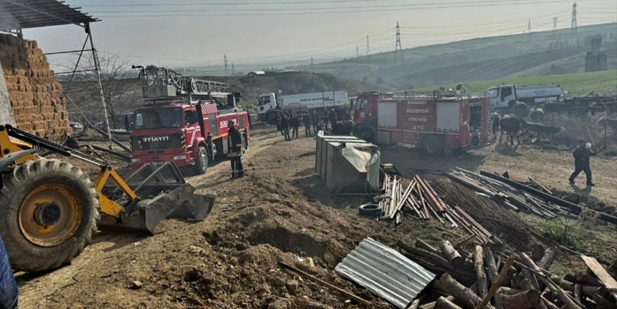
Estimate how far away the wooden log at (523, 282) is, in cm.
596.1
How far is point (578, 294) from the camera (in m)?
5.965
